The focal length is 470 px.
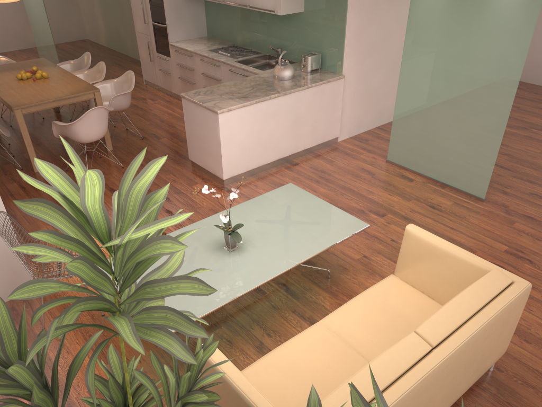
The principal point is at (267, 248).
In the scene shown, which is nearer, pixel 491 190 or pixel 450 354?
pixel 450 354

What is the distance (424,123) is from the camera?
207 inches

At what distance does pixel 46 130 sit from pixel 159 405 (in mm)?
6318

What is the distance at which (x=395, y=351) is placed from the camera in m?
2.27

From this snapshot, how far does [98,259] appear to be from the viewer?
1.41 metres

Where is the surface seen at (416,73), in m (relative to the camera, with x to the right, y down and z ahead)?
(1.62, -1.91, 5.09)

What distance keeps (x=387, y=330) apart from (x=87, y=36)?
38.8 feet

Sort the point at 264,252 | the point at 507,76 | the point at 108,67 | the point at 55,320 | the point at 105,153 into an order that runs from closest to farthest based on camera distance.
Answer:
1. the point at 55,320
2. the point at 264,252
3. the point at 507,76
4. the point at 105,153
5. the point at 108,67

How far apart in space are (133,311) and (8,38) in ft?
38.8

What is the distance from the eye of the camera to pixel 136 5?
7.77 m

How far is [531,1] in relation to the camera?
3.98 m

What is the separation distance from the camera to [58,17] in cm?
1119

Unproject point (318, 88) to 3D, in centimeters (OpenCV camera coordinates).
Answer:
(62, -194, 566)

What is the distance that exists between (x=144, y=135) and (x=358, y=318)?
4794 mm

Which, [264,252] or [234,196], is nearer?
[234,196]

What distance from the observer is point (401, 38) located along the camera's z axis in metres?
6.28

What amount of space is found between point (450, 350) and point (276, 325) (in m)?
1.52

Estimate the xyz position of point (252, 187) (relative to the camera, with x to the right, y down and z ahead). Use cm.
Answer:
(-18, -70, 537)

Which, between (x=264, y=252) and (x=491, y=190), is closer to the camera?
(x=264, y=252)

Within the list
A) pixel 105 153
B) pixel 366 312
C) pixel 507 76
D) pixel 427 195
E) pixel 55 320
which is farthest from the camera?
pixel 105 153

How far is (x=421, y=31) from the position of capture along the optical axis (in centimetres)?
486

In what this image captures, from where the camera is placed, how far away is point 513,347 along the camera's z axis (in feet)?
11.1

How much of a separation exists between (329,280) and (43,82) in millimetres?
4645
